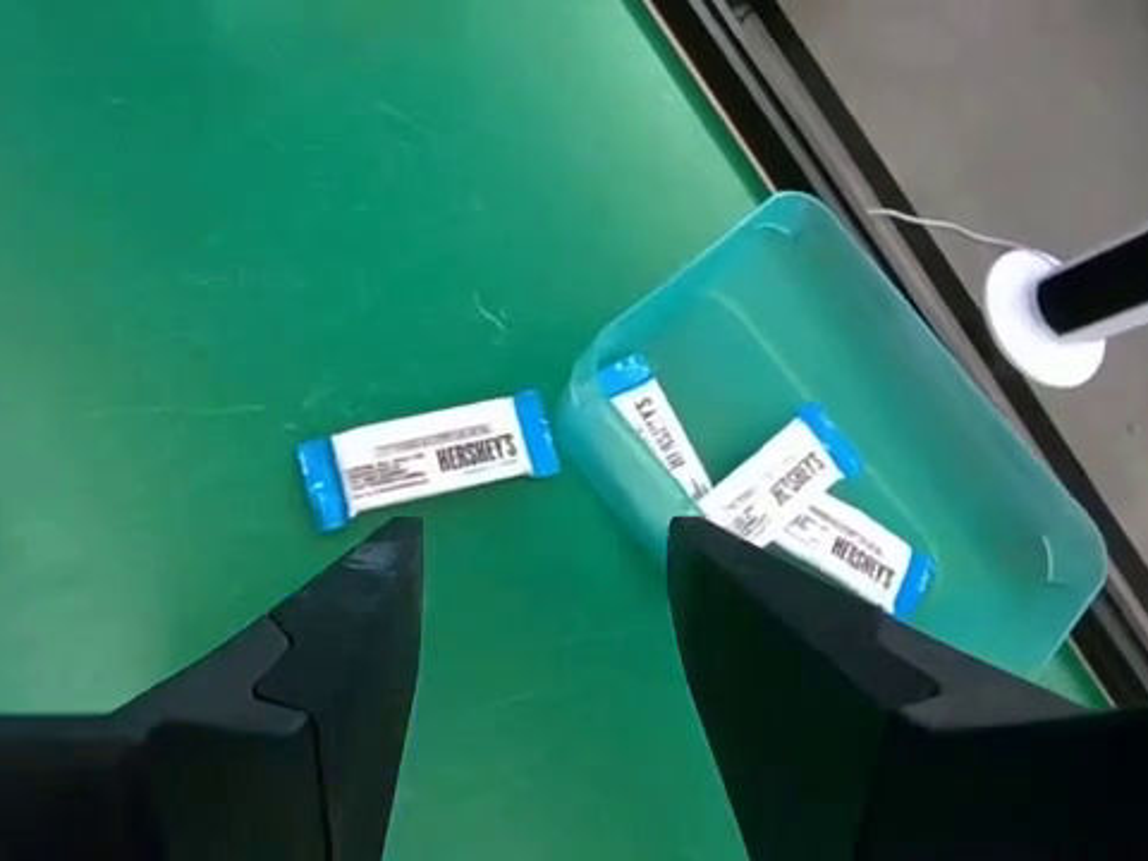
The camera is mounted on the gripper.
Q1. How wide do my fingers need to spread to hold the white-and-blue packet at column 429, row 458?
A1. 30 millimeters

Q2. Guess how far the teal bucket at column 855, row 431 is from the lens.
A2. 338 millimeters

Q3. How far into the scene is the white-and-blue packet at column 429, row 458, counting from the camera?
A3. 284 millimeters

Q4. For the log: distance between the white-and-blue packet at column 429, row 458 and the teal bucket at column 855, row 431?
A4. 188 millimeters

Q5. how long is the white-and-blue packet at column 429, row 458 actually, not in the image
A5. 92 millimeters

